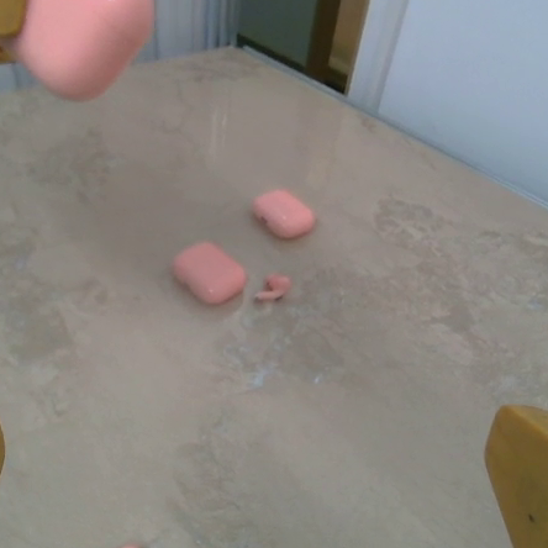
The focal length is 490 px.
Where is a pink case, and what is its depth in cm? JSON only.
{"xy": [90, 11], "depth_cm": 13.5}
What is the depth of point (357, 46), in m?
0.771
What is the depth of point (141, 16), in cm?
14.0
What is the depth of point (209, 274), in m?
0.388
